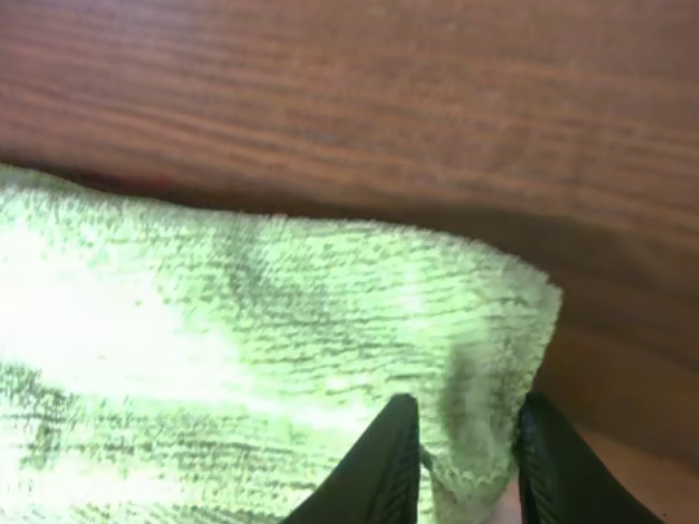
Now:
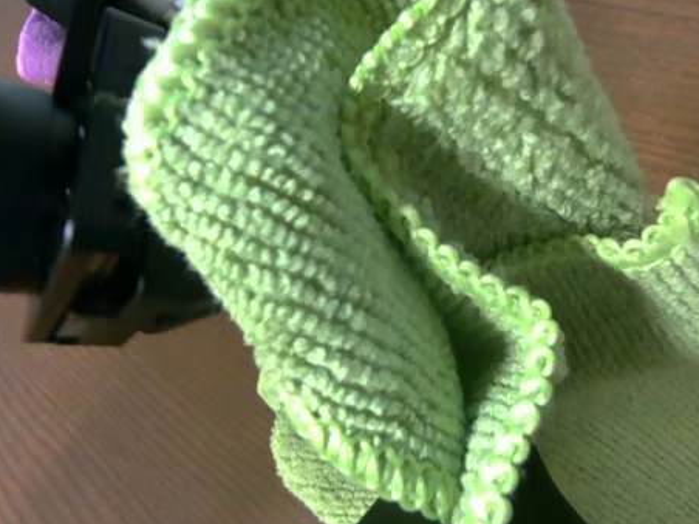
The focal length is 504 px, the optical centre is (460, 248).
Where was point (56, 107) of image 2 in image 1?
out of view
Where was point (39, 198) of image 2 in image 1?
out of view
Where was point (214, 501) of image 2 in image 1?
out of view
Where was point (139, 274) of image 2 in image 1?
out of view
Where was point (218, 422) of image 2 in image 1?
out of view
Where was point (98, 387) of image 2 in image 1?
out of view
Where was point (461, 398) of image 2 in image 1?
moved
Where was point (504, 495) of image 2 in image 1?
moved
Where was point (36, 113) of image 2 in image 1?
out of view
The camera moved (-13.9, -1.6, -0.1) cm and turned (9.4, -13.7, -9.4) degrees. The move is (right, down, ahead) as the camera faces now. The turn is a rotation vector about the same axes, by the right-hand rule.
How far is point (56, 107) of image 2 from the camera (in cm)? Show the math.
Same point in image 1: out of view, so can't triangulate
Depth by eye ~ 12.3 cm
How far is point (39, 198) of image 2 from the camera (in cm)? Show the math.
Same point in image 1: out of view, so can't triangulate
Depth by eye ~ 11.3 cm
